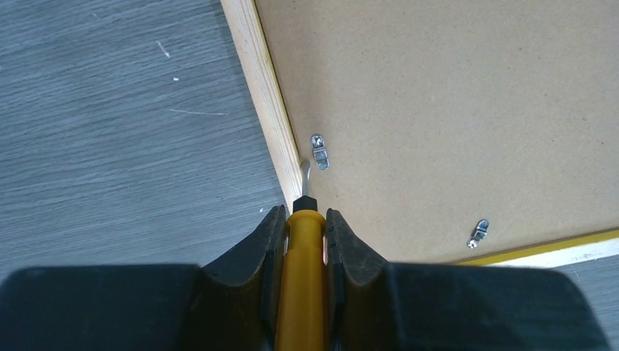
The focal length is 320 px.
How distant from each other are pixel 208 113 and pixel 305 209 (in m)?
0.103

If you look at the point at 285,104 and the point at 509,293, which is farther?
the point at 285,104

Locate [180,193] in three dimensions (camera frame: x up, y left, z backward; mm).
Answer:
(-11, 90, -221)

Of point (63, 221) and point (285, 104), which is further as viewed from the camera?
point (63, 221)

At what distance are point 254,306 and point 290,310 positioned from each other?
35mm

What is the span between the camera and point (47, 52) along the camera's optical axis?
185mm

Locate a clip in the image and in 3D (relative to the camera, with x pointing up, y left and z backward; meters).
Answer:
(319,151), at (0.016, -0.006, -0.201)

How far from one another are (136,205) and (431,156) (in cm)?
20.7

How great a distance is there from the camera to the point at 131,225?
0.759ft

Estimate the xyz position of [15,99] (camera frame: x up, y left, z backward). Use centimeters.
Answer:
(4.9, 18.4, -19.6)

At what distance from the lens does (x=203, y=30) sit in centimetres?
18.1

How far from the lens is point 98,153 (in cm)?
20.9

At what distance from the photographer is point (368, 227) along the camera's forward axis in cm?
22.2

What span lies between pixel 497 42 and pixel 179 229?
0.239 m

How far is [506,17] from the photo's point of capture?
17.1cm

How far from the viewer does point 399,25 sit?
0.173m

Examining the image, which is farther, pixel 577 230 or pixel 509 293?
pixel 577 230

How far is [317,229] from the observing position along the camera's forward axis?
0.413 feet
